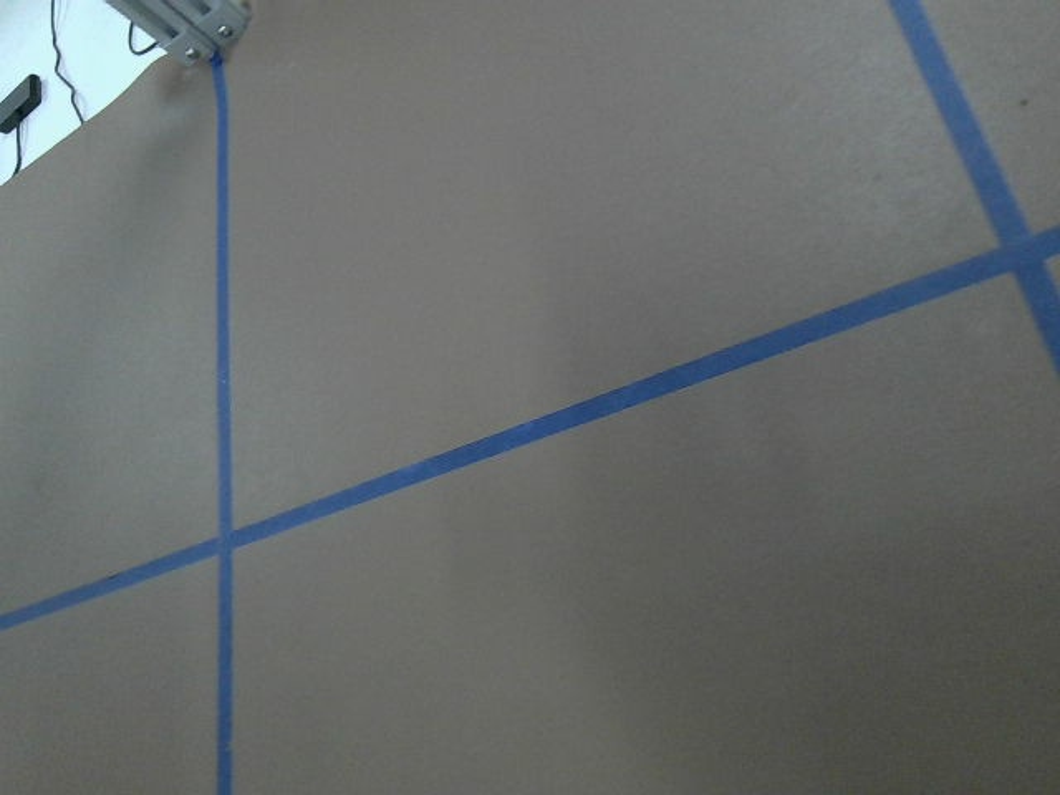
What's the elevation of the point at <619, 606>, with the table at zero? approx. 0 millimeters
